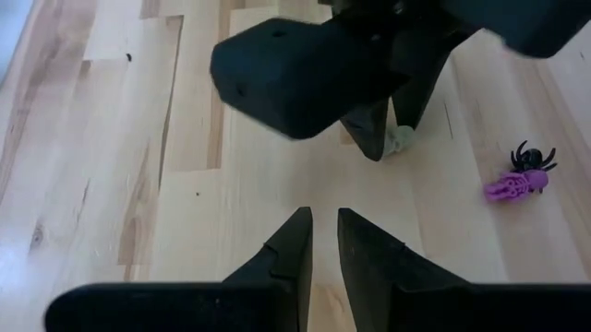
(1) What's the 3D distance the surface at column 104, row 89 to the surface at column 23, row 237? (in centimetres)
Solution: 12.4 cm
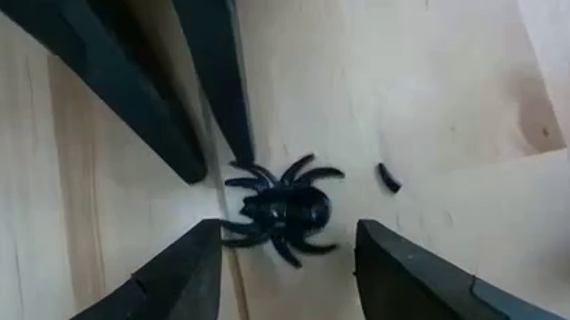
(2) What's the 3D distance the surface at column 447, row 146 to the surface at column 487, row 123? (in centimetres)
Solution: 1.2 cm
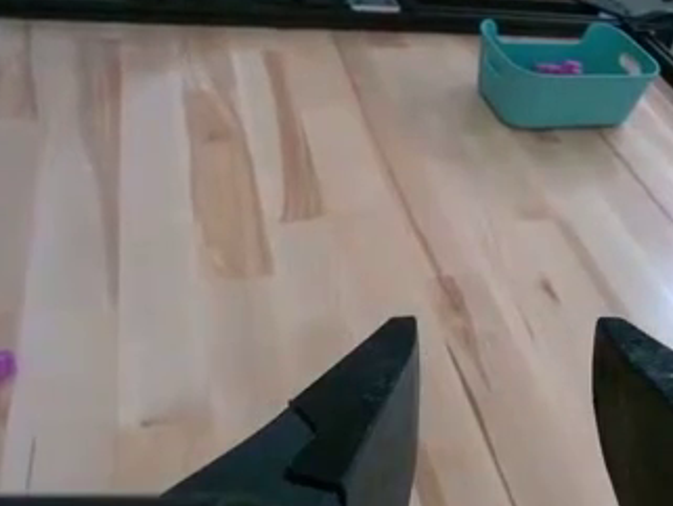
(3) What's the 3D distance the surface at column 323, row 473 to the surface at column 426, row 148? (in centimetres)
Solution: 49.8 cm
